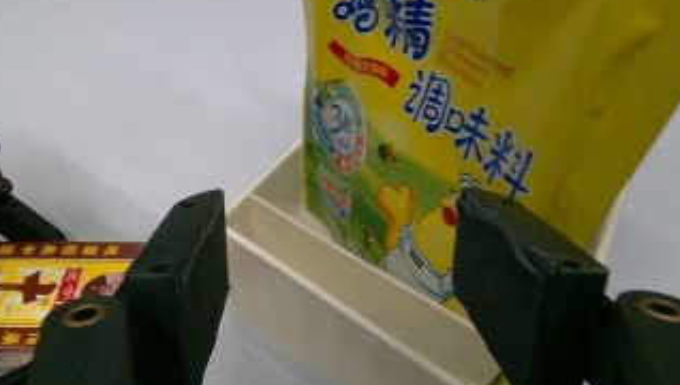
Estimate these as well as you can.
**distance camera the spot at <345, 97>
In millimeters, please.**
200 millimeters.

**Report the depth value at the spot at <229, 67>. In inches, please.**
15.0 inches.

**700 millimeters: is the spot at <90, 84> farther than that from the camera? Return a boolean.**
False

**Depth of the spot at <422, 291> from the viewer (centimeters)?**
18.9 centimeters.

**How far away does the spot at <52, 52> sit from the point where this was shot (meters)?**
0.377 meters.

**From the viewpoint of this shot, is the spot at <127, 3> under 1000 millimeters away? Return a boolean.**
True

